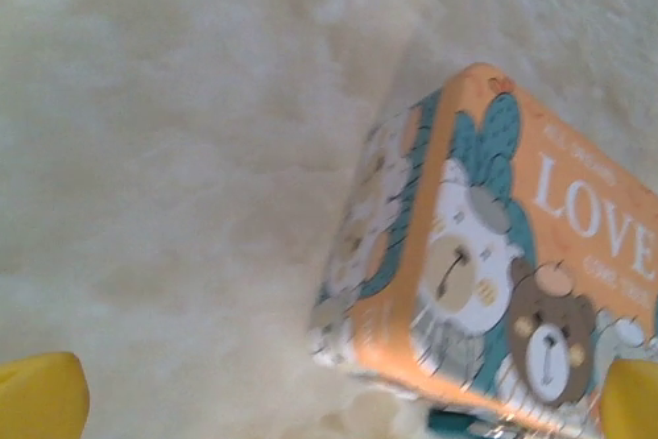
**Question:** Work out how far left or right the tin at 521,257 is from the claw. (in centimetres)
**Answer:** right by 7

**Question:** Would the gripper still be short of the padlock at 468,425 after advancing 4cm in the direction it points? (Y/N)
**Answer:** Y

**Question:** How far must the jaws travel forward to reach the level of the tin at 521,257 in centimetres? Digits only.
**Answer:** 10

